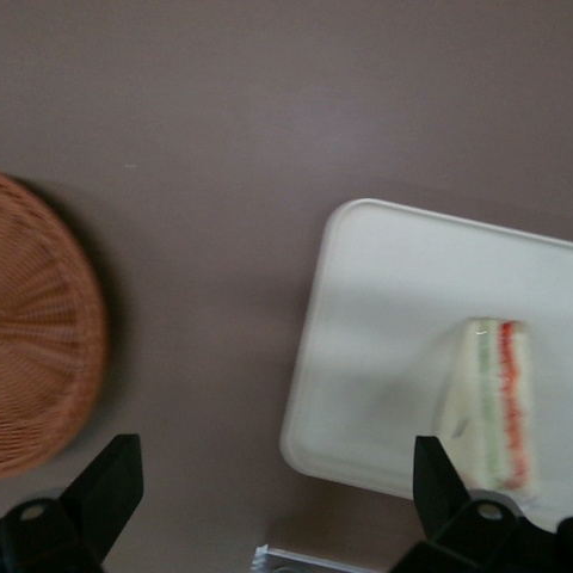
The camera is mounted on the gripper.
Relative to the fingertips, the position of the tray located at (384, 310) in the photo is higher.
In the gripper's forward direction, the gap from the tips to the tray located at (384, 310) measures 25.8 centimeters.
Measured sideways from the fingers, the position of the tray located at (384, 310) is 7.6 centimeters to the right.
